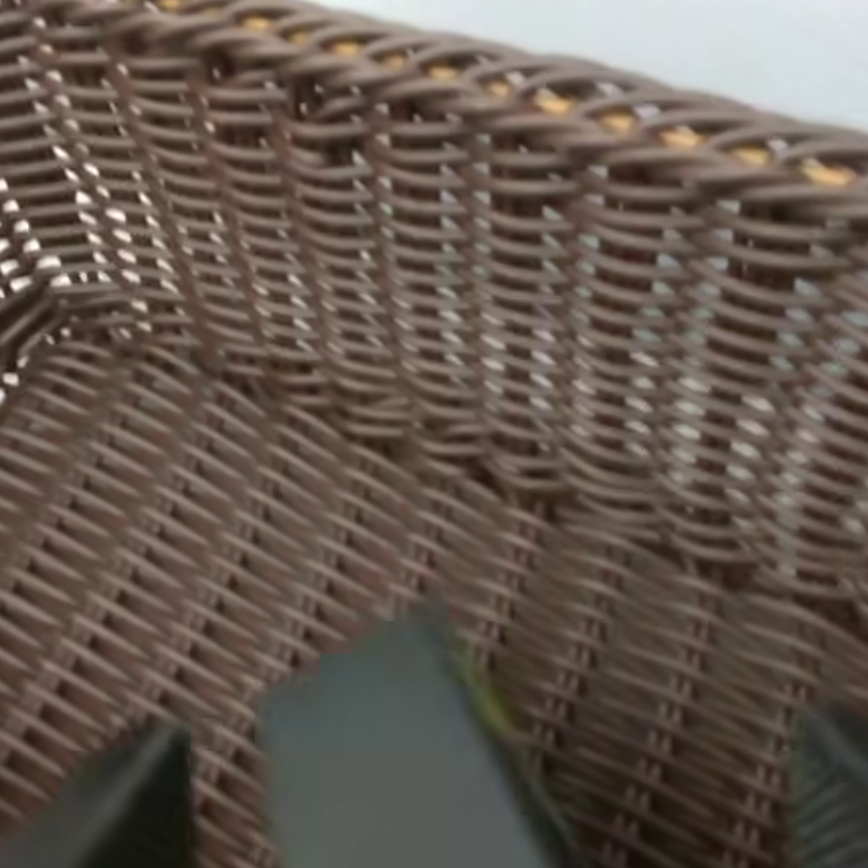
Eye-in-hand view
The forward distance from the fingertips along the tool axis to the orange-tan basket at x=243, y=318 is 0.180 m.
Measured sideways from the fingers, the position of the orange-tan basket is 0.052 m left.
